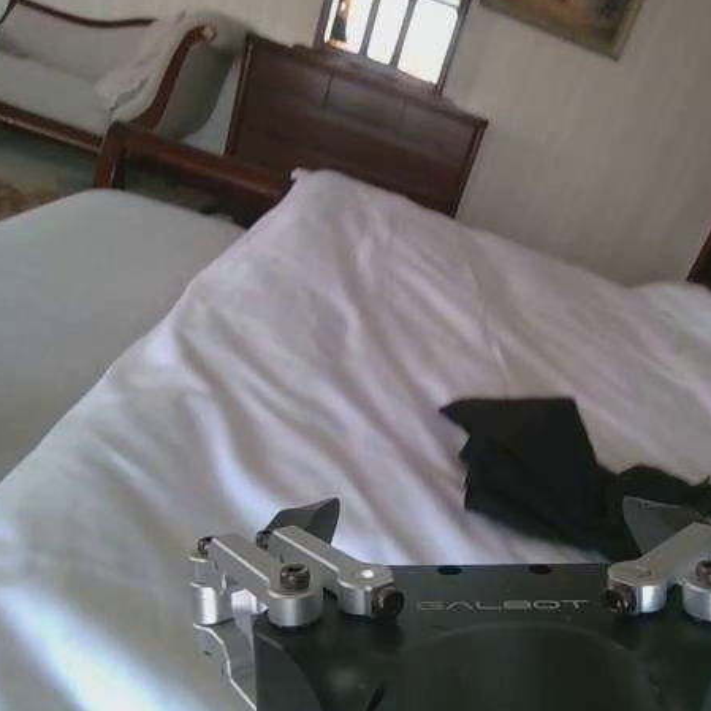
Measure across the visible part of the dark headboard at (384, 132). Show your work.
Physical size ~ 112.5 cm
Edges: (238, 97), (475, 154)
Apparent size = sqrt((475 - 238)**2 + (154 - 97)**2) = 244 px
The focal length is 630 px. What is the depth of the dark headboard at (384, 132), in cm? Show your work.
Distance = focal length * physical size / apparent size = 630 * 112.5 / 244 = 290.5 cm
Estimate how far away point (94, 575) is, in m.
0.31
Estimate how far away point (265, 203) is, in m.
1.58
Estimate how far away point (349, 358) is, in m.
0.68
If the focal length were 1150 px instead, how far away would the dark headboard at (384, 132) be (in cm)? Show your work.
Distance = focal length * physical size / apparent size = 1150 * 112.5 / 244 = 530.2 cm
